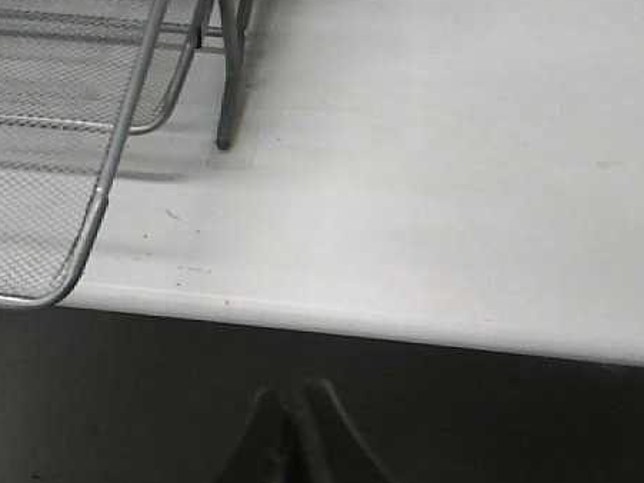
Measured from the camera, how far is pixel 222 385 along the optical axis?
1131 mm

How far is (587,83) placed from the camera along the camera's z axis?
489 millimetres

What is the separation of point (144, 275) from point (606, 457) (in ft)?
2.775

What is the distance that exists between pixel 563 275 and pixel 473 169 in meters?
0.087

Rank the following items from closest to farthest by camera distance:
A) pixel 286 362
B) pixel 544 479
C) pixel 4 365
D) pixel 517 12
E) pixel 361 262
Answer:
pixel 361 262
pixel 517 12
pixel 544 479
pixel 286 362
pixel 4 365

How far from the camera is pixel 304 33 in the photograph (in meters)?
0.517

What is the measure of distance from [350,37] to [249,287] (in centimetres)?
21.3

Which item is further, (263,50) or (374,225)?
(263,50)

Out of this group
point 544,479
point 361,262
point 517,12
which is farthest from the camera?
point 544,479

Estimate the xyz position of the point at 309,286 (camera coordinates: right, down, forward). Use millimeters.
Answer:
(-8, 26, 412)

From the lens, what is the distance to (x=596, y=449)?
1033 millimetres

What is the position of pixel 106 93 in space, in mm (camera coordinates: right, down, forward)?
(-149, -102, 480)

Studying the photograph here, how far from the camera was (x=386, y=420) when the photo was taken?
105.6 centimetres

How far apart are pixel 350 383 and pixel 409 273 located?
0.689 meters

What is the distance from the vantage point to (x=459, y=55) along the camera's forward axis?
505 mm

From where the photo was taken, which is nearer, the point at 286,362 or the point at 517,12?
the point at 517,12

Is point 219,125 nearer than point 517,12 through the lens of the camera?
Yes

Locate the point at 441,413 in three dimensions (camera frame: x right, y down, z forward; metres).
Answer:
(0.178, 0.256, 1.057)

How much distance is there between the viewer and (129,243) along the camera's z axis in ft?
1.402

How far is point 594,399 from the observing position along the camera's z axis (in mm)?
1065

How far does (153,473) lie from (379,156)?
81.0 cm

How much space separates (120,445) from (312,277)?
0.823 meters

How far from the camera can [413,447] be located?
1.039 m
